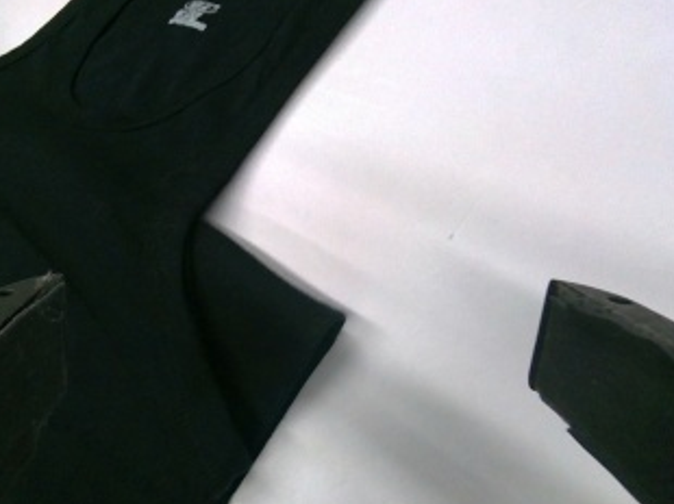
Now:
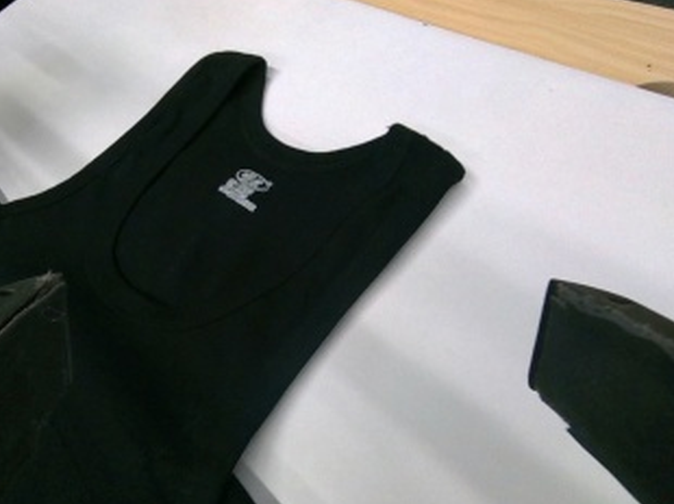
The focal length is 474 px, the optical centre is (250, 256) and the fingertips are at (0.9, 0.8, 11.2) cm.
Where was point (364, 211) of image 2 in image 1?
[309, 3]
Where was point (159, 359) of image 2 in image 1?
[124, 155]
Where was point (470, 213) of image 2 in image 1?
out of view
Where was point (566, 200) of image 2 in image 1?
out of view
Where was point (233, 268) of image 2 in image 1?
[188, 75]
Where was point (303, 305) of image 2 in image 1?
[258, 85]
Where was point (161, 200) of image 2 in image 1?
[114, 42]
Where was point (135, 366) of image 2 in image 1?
[101, 165]
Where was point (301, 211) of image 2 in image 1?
[249, 19]
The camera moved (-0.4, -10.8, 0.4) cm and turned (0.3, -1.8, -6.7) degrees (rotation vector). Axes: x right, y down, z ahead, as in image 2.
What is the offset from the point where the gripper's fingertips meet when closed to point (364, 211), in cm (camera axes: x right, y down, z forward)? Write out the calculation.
In image 1: (309, 3)
Lens distortion: small
Without the rotation = (309, 3) rotated by (-0.3, 1.8, 6.7) degrees = (353, 14)
Parallax in y = 14 - 211 = -197 px
Pixels from centre = 14 - 256 = -242 px
Depth = (focal length * move down - pixels from centre * move ahead) / parallax = (474 * (-10.8) - (-242) * 0.4) / (-197) = (-5119.2 - (-96.8)) / (-197) = -5022.4 / (-197) = 25.5 cm
Right of the camera = (x - centre x) * depth / focal length = (364 - 250) * 25.5 / 474 = 6.1 cm
Down from the camera = (y - centre y) * depth / focal length = (211 - 256) * 25.5 / 474 = -2.4 cm
Offset = (right, down, depth) - fingertips = (6.1, -2.4, 25.5) - (0.9, 0.8, 11.2) = (5.2, -3.2, 14.3) cm
Is that point where the fingertips would close? no
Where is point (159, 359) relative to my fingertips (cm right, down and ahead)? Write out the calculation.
In image 1: (124, 155)
Lens distortion: small
Without the rotation = (124, 155) rotated by (-0.3, 1.8, 6.7) degrees = (152, 145)
Parallax in y = 145 - 359 = -214 px
Pixels from centre = 145 - 256 = -111 px
Depth = (focal length * move down - pixels from centre * move ahead) / parallax = (474 * (-10.8) - (-111) * 0.4) / (-214) = (-5119.2 - (-44.4)) / (-214) = -5074.8 / (-214) = 23.7 cm
Right of the camera = (x - centre x) * depth / focal length = (159 - 250) * 23.7 / 474 = -4.5 cm
Down from the camera = (y - centre y) * depth / focal length = (359 - 256) * 23.7 / 474 = 5.1 cm
Offset = (right, down, depth) - fingertips = (-4.5, 5.1, 23.7) - (0.9, 0.8, 11.2) = (-5.4, 4.3, 12.5) cm
Is that point where the fingertips would close? no
